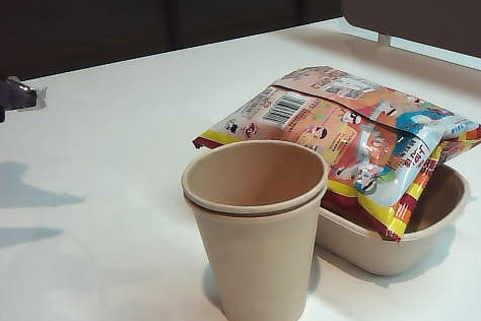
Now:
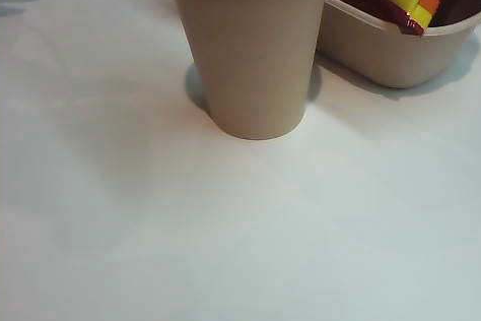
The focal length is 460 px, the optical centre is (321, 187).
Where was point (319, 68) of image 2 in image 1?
[318, 260]
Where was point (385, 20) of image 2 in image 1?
[368, 229]
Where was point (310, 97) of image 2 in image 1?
[310, 289]
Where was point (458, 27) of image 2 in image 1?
[428, 232]
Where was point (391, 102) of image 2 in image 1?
[380, 288]
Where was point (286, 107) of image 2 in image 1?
[289, 306]
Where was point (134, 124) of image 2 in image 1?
out of view
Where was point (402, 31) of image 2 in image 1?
[383, 238]
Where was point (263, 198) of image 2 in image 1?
out of view
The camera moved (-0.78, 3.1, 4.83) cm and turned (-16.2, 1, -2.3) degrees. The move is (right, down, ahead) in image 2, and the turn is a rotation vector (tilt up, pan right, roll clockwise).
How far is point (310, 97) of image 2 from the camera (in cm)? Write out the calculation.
Same point in image 1: (310, 289)
Lens distortion: small
Without the rotation = (310, 289) rotated by (16.2, -1, 2.3) degrees = (301, 157)
Parallax in y = 157 - 97 = 60 px
Pixels from centre = 157 - 187 = -30 px
Depth = (focal length · move down - pixels from centre · move ahead) / parallax = (460 · 3.1 - (-30) · 4.83) / 60 = (1426 - (-144.9)) / 60 = 1570.9 / 60 = 26.2 cm
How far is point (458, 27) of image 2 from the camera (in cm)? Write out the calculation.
Same point in image 1: (428, 232)
Lens distortion: small
Without the rotation = (428, 232) rotated by (16.2, -1, 2.3) degrees = (421, 105)
Parallax in y = 105 - 27 = 78 px
Pixels from centre = 105 - 187 = -82 px
Depth = (focal length · move down - pixels from centre · move ahead) / parallax = (460 · 3.1 - (-82) · 4.83) / 78 = (1426 - (-396.06)) / 78 = 1822.06 / 78 = 23.4 cm
